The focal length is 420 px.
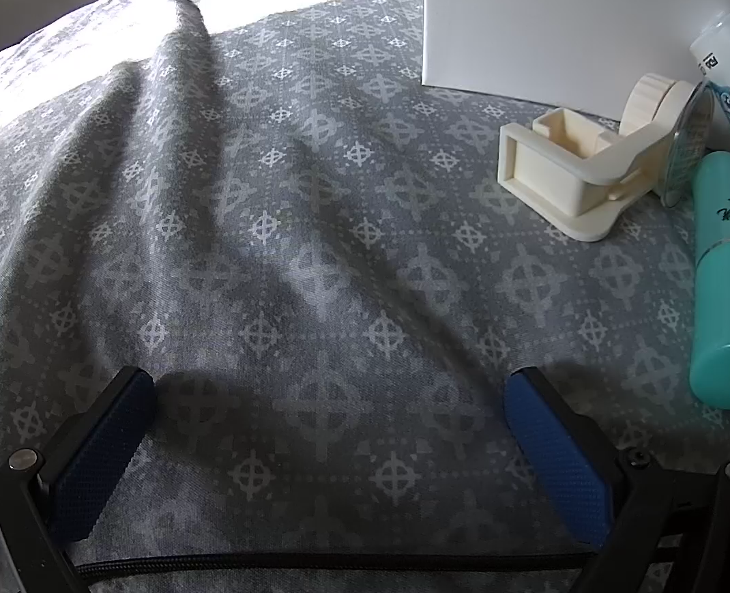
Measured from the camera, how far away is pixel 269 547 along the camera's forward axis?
0.087m

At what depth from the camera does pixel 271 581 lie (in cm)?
8.1

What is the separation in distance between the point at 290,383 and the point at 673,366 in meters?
0.122

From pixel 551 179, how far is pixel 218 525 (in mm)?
147

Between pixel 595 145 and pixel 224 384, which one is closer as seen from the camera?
pixel 224 384

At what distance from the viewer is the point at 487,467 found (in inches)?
3.88

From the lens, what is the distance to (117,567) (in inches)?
3.14

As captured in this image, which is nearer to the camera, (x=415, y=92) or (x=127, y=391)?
(x=127, y=391)

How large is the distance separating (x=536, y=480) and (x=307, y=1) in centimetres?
34.3

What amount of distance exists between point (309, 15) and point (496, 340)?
26.6cm

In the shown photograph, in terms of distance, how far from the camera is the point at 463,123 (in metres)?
0.179

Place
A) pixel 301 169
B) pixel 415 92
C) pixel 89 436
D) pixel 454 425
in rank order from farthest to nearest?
pixel 415 92, pixel 301 169, pixel 454 425, pixel 89 436

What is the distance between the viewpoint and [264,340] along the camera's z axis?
0.115 meters

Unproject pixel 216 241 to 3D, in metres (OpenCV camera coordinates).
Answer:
(-0.050, -0.018, 0.134)

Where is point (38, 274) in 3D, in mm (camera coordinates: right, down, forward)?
(-115, -4, 116)

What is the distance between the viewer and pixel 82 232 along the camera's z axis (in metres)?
0.135

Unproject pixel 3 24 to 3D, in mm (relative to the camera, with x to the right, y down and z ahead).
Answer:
(-1091, -792, 706)

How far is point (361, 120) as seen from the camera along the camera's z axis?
0.177 meters

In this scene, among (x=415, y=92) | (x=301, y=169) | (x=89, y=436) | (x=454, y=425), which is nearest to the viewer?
(x=89, y=436)

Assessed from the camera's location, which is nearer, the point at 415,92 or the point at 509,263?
the point at 509,263

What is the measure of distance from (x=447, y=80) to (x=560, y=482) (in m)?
0.191

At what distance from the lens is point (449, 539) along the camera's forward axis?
0.288ft

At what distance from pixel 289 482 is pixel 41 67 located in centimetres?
41.0
